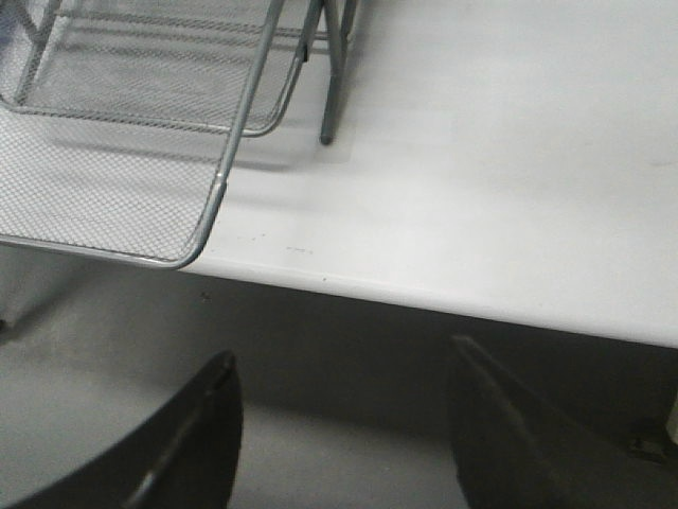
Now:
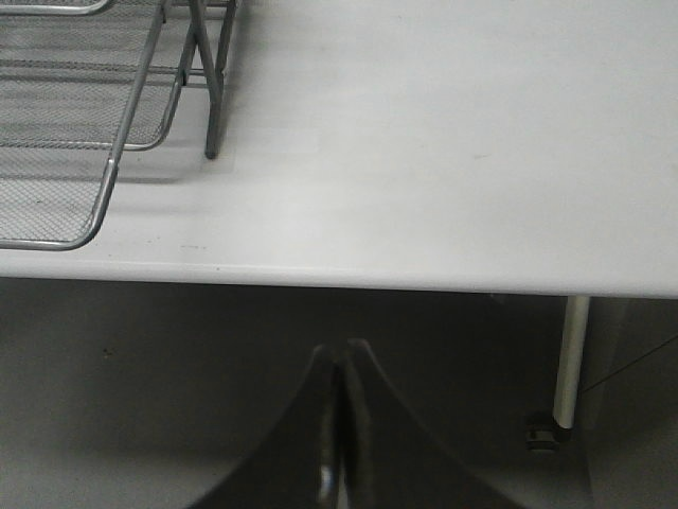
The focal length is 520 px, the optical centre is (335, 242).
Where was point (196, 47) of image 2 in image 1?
[322, 9]
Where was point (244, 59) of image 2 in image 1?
[371, 20]
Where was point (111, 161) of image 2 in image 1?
[220, 175]
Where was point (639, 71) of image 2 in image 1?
out of view
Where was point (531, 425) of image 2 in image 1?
[640, 432]
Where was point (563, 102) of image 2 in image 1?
out of view
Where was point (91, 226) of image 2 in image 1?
[193, 248]
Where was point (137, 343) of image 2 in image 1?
[232, 287]
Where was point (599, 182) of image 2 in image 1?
out of view
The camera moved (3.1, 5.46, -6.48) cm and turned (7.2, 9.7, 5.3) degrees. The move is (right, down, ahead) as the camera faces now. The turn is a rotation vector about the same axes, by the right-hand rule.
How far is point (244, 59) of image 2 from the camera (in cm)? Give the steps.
Same point in image 1: (371, 20)
Lens distortion: small
Without the rotation = (371, 20) rotated by (-7.2, -9.7, -5.3) degrees = (266, 94)
Parallax in y = 94 - 59 = 35 px
Pixels from centre = 94 - 242 = -148 px
Depth = (focal length * move down - pixels from centre * move ahead) / parallax = (520 * 5.46 - (-148) * (-6.48)) / 35 = (2839.2 - 959.04) / 35 = 1880.16 / 35 = 53.7 cm
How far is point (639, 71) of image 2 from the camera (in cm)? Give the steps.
Same point in image 1: out of view, so can't triangulate
Estimated depth ≈ 52.9 cm
